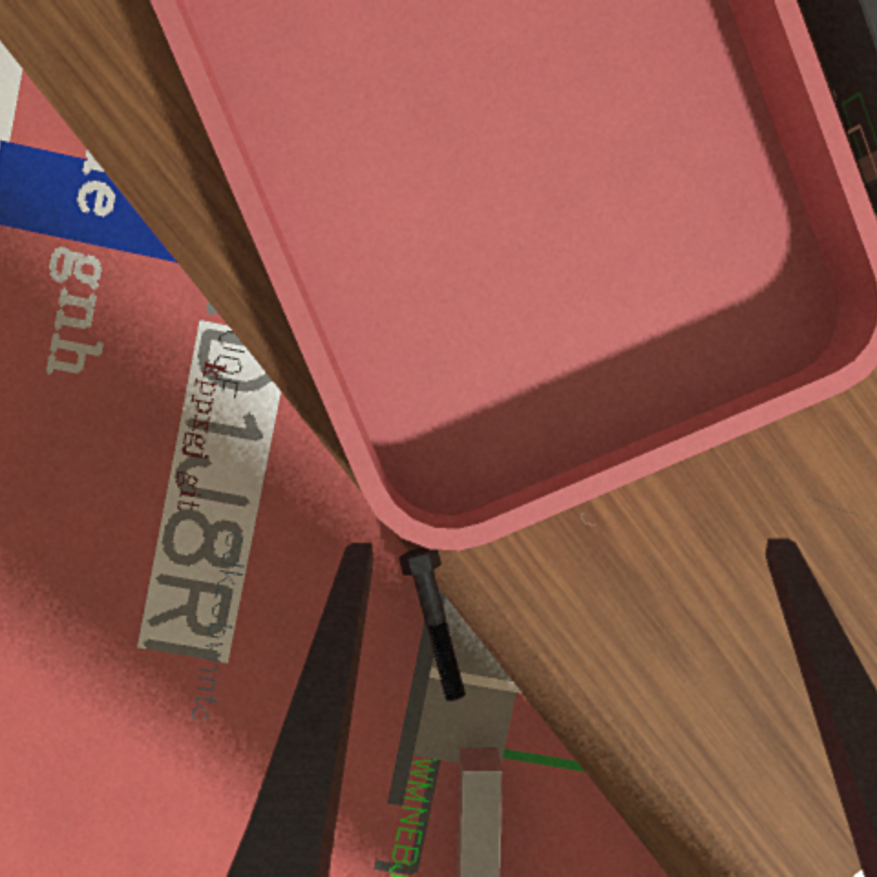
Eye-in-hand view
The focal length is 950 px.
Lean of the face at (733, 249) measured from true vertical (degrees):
90
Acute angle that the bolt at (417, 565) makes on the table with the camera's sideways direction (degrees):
76
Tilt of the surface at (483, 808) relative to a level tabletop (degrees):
0
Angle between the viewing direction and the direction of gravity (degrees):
4
